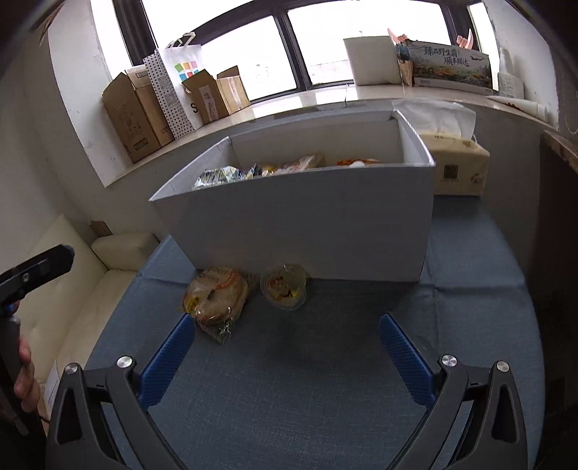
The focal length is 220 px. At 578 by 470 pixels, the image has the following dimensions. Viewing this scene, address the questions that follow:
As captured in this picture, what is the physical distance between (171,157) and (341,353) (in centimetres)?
58.2

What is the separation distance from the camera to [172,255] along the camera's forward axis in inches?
13.58

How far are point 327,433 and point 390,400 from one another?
0.173ft

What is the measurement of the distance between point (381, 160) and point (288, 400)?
1.080 feet

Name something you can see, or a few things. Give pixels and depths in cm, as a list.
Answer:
- wrapper (216,296): 22.5 cm
- yellowish cup-like pack (285,287): 20.1 cm

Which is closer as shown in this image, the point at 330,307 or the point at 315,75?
the point at 330,307

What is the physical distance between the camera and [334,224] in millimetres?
170

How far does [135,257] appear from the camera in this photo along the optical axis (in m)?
0.77

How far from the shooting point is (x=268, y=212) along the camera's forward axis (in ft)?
0.59

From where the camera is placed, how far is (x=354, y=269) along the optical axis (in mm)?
200

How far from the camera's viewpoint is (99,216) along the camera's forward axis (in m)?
0.83

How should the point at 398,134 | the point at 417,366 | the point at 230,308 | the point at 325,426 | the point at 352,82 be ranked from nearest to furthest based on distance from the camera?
the point at 417,366
the point at 325,426
the point at 230,308
the point at 398,134
the point at 352,82

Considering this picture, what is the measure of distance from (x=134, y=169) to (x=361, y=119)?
2.213 feet

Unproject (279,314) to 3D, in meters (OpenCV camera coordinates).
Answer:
(-0.005, 0.062, 0.211)

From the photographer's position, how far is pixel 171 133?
71.0cm

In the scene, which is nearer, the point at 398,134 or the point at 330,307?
the point at 330,307

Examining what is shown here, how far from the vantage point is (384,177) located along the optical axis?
0.13 metres

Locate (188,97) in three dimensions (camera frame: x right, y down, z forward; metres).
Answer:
(-0.366, -0.580, 0.635)
